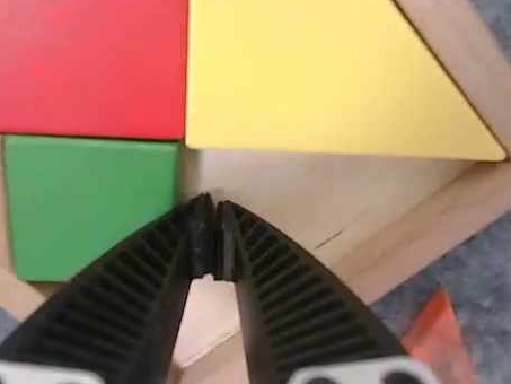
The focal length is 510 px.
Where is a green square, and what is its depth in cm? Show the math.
Position in the image: (86, 204)
Edges: (7, 208), (170, 208)
Span in pixels = 170 - 7 = 163 px
Actual span ≈ 3.5 cm
Depth = focal length * actual span / span in pixels = 510 * 3.5 / 163 = 11.0 cm
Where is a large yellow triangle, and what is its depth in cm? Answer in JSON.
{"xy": [301, 29], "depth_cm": 10.0}
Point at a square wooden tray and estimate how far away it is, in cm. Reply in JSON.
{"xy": [448, 29], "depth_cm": 10.1}
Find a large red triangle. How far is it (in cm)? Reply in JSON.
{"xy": [77, 17], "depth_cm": 9.8}
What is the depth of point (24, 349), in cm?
8.0
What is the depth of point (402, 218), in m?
0.123
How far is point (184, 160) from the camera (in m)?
0.117
